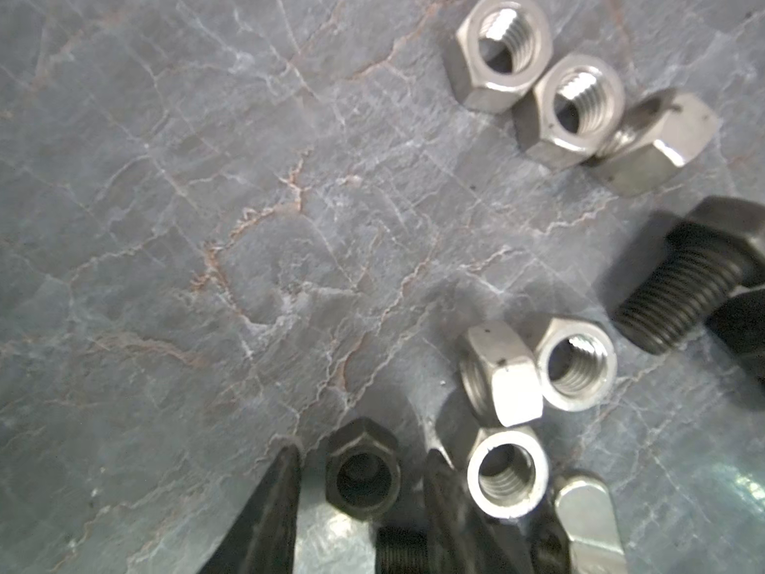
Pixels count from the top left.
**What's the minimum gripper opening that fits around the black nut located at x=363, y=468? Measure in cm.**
I'd put it at 2.0 cm.

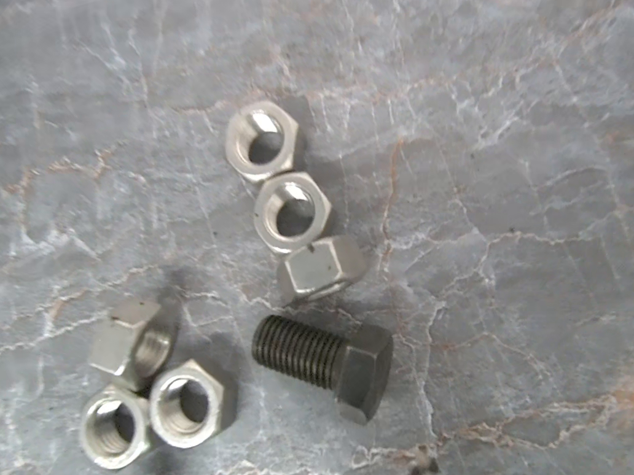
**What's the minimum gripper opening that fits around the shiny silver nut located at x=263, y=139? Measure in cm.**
I'd put it at 2.6 cm.

